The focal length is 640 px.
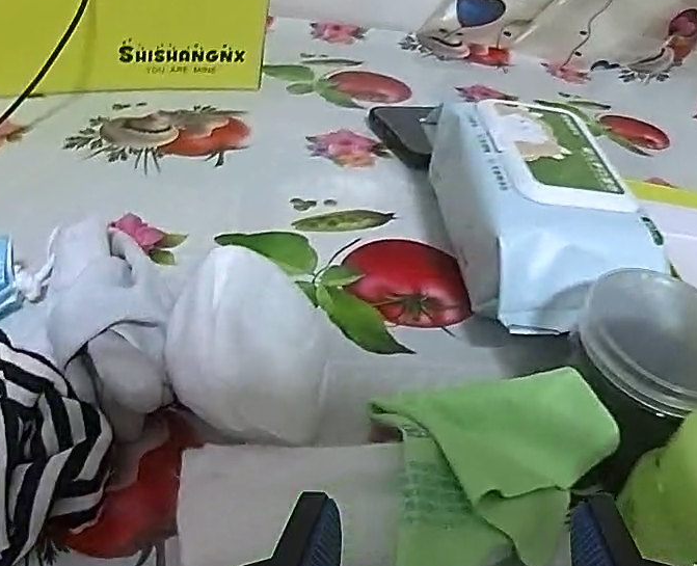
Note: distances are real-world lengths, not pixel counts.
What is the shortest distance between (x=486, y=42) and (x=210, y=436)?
0.536 m

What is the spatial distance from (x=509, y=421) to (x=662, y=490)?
61 millimetres

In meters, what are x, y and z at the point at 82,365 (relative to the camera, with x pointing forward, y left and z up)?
(0.199, 0.089, -0.025)

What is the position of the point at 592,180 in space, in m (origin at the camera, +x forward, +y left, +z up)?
(0.280, -0.112, 0.050)

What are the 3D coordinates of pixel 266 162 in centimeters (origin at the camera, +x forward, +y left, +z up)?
(37.8, 5.0, 7.2)

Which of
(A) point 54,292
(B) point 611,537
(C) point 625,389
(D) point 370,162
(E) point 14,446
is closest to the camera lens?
(B) point 611,537

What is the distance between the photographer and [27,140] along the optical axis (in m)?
0.375

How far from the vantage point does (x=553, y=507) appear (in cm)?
19.6

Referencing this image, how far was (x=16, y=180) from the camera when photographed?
1.106ft

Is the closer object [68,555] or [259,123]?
[68,555]

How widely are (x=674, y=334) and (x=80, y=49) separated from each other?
16.68 inches

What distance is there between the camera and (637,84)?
61.4cm

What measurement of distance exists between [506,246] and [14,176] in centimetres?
28.2

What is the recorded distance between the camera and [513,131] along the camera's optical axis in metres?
0.304

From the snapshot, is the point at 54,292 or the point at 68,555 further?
the point at 54,292

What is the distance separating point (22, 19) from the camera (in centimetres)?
39.0

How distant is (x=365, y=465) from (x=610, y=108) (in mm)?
509

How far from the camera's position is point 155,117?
412mm

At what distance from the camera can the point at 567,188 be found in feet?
0.889

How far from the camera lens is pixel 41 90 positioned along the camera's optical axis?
16.90 inches

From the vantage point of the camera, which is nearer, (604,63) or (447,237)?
(447,237)

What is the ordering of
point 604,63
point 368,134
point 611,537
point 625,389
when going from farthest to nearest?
point 604,63 → point 368,134 → point 625,389 → point 611,537

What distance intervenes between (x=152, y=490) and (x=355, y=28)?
1.749ft
